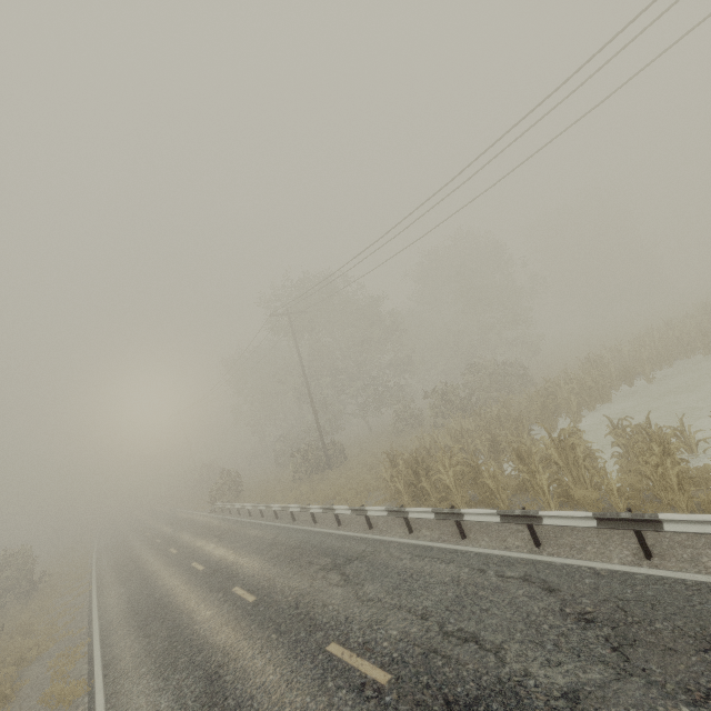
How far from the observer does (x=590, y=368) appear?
63.8ft

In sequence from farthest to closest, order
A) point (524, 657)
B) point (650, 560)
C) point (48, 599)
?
point (48, 599), point (650, 560), point (524, 657)

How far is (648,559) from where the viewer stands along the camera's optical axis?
6195mm

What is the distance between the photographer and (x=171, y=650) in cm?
913

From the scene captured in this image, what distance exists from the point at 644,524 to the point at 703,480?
3.28 meters

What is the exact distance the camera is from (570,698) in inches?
168

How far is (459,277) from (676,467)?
100 feet

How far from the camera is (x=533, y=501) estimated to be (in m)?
9.86

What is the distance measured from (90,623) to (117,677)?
22.7ft

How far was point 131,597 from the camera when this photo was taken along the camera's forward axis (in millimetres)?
14688

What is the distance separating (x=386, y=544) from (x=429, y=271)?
34685 millimetres

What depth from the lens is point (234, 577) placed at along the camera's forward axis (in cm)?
1222

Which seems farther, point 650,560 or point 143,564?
point 143,564

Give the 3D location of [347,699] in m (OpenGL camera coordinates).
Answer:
(-0.13, -5.32, -5.50)

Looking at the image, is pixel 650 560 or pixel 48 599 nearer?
pixel 650 560

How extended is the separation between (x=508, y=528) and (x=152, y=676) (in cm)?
923

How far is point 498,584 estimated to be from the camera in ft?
22.2

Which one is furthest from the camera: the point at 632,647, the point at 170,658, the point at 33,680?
the point at 33,680

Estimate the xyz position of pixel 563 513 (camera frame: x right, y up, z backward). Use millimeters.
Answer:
(4058, -3084, -6926)

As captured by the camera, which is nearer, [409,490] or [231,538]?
[409,490]
